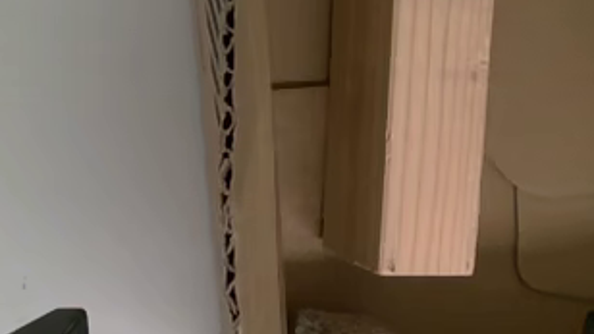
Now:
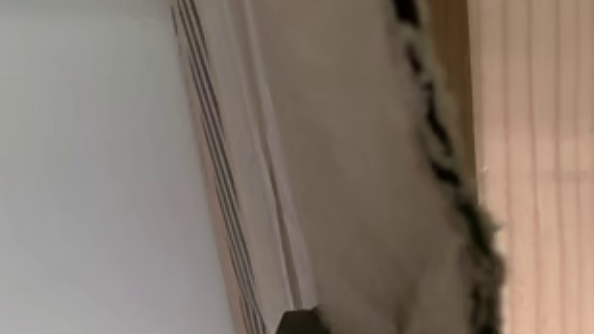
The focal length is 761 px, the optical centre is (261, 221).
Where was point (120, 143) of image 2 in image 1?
[138, 35]
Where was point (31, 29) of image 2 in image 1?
out of view
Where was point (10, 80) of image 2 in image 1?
out of view
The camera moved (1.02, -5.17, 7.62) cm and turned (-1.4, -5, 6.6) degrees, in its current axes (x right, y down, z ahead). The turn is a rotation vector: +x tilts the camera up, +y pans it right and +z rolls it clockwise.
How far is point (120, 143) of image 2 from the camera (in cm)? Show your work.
Same point in image 1: (138, 35)
Lens distortion: small
Without the rotation = (138, 35) rotated by (1.4, 5, -6.6) degrees = (183, 29)
Disparity in y = 29 − 143 = -114 px
Pixels from centre = 29 − 221 = -192 px
Depth = (focal length × move down − pixels from centre × move ahead) ÷ disparity = (761 × (-5.17) − (-192) × 7.62) ÷ (-114) = (-3934.37 − (-1463.04)) ÷ (-114) = -2471.33 ÷ (-114) = 21.7 cm
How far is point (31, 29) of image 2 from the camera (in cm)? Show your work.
Same point in image 1: out of view, so can't triangulate
Depth by eye ≈ 20.7 cm
